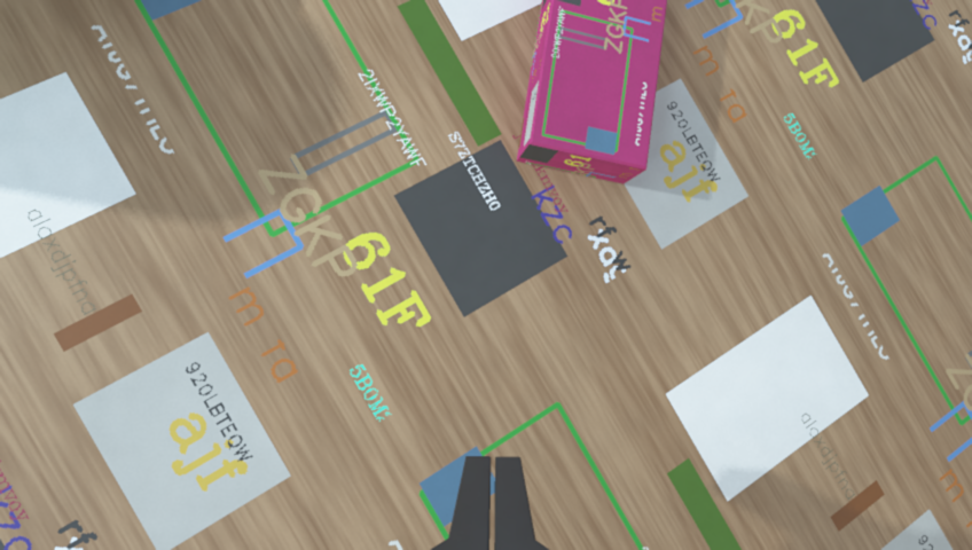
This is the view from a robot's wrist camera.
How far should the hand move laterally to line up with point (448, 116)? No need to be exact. Just about 2 cm left.
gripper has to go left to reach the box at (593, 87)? no
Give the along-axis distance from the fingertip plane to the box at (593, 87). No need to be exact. Around 9 cm forward.
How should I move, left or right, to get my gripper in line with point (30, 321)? I'm going with left.
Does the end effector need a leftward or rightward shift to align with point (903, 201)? Point (903, 201)? right.
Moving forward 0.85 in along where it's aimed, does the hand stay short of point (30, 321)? yes
